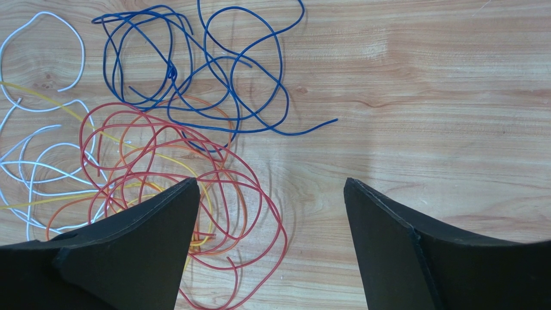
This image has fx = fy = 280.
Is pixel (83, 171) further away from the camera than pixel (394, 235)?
yes
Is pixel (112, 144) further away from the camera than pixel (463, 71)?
yes
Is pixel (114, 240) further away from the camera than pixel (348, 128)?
no
